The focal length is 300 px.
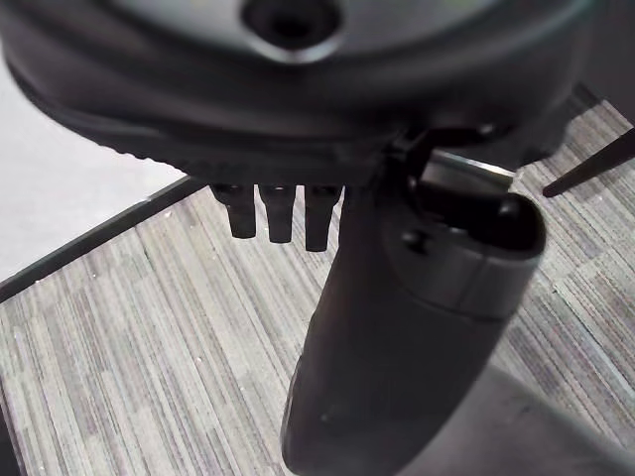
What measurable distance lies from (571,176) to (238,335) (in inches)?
27.54

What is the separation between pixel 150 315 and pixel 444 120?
2.375 feet

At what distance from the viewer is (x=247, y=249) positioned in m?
0.648

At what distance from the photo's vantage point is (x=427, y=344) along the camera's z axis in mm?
77

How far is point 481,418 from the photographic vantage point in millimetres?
139

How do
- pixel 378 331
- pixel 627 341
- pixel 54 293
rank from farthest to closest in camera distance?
pixel 54 293 → pixel 627 341 → pixel 378 331

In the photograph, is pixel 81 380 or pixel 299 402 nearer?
pixel 299 402

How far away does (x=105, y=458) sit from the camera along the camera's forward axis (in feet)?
1.930

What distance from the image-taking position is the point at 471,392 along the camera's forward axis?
140 millimetres

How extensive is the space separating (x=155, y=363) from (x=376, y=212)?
2.292ft

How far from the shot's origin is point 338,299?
0.284ft

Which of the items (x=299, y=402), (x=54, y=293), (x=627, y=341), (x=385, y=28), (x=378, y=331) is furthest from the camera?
(x=54, y=293)

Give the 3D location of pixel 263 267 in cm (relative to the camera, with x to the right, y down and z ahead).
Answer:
(-11.9, 4.1, 63.5)

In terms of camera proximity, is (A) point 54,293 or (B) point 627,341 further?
(A) point 54,293

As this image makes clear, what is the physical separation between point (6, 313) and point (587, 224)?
1275mm

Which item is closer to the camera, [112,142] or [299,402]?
[112,142]

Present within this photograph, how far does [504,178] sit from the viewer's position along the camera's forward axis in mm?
60

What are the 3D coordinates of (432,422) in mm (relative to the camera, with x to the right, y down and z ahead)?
(36, 56, 96)

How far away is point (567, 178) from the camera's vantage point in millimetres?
557

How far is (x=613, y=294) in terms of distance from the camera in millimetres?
542

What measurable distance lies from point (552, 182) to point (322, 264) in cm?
48.8

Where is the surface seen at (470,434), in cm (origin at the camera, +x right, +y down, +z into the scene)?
(7.0, 8.6, 13.8)
